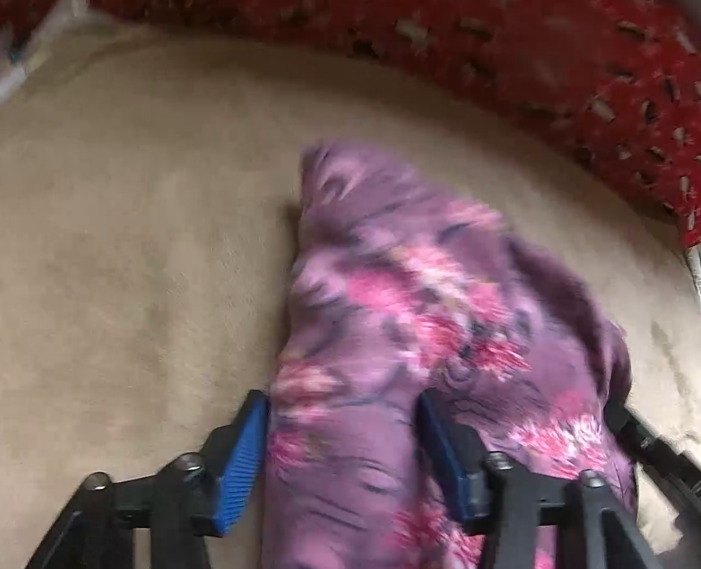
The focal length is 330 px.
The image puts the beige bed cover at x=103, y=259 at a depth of 118 mm.
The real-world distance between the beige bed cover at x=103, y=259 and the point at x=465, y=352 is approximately 152 mm.
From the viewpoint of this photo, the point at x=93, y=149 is 142 mm away.
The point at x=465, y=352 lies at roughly 109 mm from the camera.
